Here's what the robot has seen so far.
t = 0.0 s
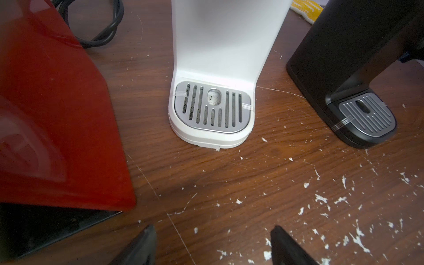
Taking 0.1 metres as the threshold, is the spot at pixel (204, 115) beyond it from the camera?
Yep
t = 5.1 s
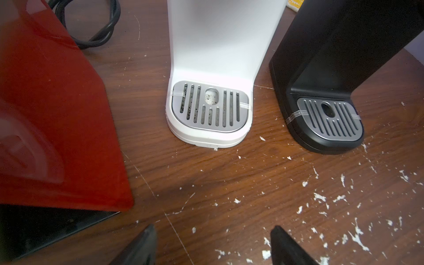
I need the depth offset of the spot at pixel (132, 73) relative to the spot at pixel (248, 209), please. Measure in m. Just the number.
0.055
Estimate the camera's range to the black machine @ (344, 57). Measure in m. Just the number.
0.193
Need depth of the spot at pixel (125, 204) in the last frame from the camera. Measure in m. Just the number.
0.136
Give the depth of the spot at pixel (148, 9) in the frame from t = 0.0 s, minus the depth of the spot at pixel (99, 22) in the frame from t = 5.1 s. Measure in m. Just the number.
0.040
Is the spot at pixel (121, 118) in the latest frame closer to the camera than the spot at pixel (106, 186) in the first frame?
Nope
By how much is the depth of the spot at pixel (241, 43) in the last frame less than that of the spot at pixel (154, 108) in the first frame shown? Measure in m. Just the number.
0.032
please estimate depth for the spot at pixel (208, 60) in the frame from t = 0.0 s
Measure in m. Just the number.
0.193
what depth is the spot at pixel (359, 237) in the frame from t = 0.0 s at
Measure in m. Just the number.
0.182
